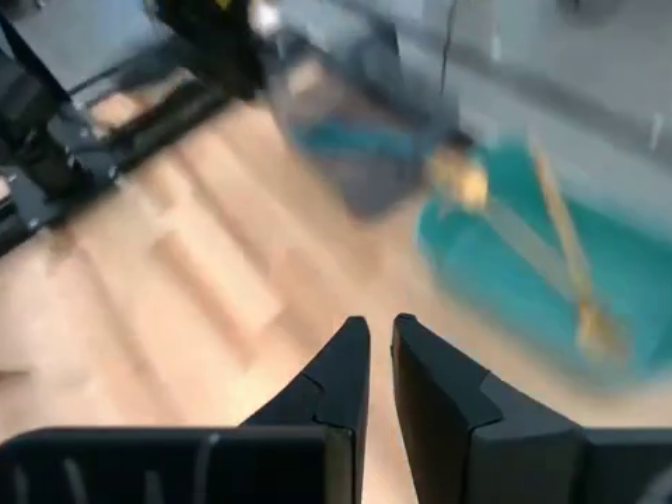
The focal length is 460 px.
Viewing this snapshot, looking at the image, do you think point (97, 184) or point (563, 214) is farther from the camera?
point (97, 184)

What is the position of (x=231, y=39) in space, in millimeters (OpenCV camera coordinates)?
(-84, -170, 365)

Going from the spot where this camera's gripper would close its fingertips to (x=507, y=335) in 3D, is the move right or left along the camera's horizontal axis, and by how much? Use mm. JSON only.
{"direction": "right", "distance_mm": 130}

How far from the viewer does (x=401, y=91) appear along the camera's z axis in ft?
1.688

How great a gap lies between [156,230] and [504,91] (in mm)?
1568

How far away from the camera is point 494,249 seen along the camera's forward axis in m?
0.416

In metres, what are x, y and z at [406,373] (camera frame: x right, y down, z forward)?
(0.014, 0.025, 0.092)

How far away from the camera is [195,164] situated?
22.36 inches

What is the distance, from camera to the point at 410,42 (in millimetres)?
1992

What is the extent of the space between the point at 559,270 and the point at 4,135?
0.553 meters

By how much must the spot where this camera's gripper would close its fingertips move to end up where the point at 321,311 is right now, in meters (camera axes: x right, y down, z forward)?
(-0.025, 0.036, 0.311)

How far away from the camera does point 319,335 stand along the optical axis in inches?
16.02

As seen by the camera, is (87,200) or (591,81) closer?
(87,200)

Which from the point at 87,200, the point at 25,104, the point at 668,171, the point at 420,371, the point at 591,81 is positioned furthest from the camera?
the point at 591,81

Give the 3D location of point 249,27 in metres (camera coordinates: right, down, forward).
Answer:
(-0.072, -0.188, 0.381)

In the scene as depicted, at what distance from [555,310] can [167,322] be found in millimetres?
355

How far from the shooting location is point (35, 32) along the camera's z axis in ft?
9.075

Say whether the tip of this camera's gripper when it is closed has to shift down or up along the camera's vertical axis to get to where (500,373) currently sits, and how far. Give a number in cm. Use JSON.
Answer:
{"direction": "down", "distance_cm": 7.7}

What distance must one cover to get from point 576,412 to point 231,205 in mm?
390

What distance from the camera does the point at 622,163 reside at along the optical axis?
4.679 feet

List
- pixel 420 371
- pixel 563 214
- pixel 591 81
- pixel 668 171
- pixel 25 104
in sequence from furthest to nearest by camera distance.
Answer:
pixel 591 81, pixel 668 171, pixel 25 104, pixel 563 214, pixel 420 371

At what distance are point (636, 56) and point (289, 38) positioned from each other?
1.622m

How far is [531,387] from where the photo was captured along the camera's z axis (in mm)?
347

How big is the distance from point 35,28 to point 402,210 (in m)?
3.305

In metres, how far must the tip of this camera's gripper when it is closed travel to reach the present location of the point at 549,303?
0.318

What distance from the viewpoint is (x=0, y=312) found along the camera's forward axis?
49.4cm
